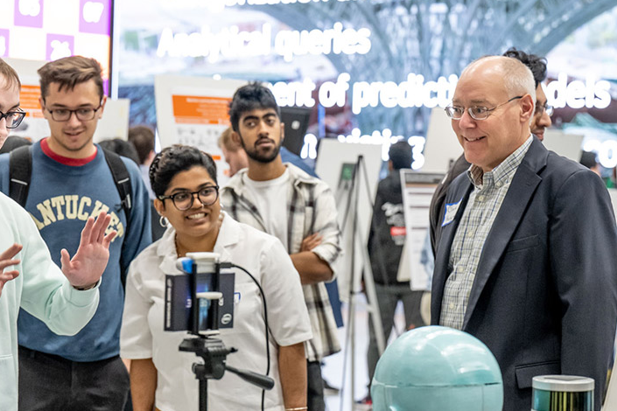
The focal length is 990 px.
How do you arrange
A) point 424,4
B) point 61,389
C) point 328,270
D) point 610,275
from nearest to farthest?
point 610,275, point 61,389, point 328,270, point 424,4

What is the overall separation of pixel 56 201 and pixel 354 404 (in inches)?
111

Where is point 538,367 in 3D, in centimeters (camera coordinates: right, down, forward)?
(53, 38, 232)

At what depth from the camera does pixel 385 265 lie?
241 inches

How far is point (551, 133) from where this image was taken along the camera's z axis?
5.56m

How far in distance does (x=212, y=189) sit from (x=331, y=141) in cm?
316

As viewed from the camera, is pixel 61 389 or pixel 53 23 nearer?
pixel 61 389

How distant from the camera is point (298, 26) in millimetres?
10344

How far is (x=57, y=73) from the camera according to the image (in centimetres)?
299

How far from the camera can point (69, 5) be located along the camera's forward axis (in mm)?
8594

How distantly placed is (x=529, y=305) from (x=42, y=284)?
112cm

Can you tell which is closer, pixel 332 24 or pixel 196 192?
pixel 196 192

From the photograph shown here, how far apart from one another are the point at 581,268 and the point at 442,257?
1.22ft

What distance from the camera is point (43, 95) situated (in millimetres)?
3022

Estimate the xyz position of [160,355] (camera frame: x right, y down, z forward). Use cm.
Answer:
(-38, 38, 248)

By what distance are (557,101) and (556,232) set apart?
745 cm

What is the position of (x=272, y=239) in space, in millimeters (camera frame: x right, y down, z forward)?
(-95, 89, 2613)

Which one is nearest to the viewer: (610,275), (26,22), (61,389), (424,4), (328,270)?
(610,275)

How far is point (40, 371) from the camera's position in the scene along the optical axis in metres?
2.84

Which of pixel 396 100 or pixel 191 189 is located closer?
pixel 191 189

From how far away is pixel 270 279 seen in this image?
2.55 meters

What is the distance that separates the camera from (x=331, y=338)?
3480mm

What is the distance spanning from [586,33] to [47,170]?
288 inches
